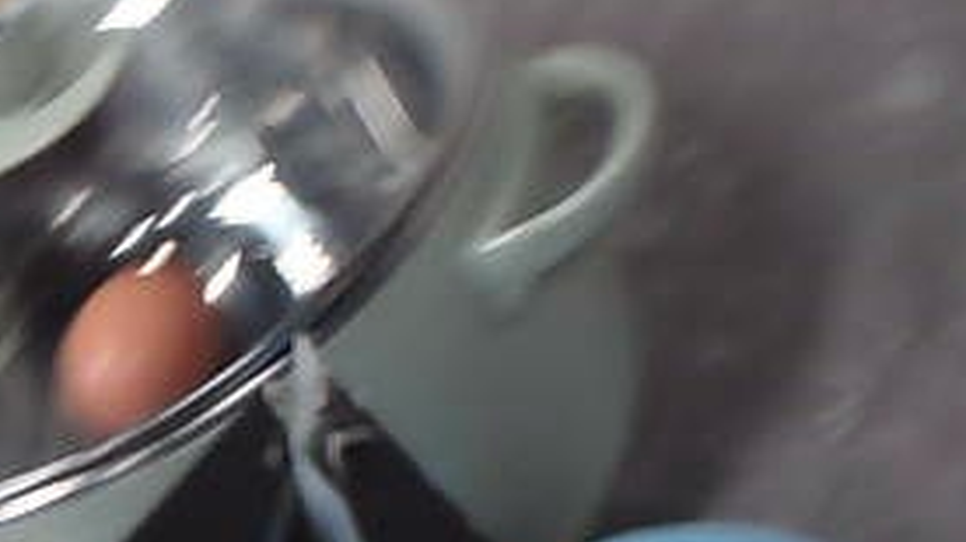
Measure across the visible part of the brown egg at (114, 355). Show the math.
Actual size ≈ 4.8 cm
Opposite edges: (58, 392), (203, 300)
Size in pixels = sqrt((203 - 58)^2 + (392 - 300)^2) = 172 px
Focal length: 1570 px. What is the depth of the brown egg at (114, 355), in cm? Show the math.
Depth = focal length * actual size / size in pixels = 1570 * 4.8 / 172 = 43.8 cm
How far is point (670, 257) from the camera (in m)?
0.501
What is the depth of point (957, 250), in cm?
45.6
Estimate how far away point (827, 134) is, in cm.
51.5
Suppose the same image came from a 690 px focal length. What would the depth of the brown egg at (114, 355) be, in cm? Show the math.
Depth = focal length * actual size / size in pixels = 690 * 4.8 / 172 = 19.3 cm
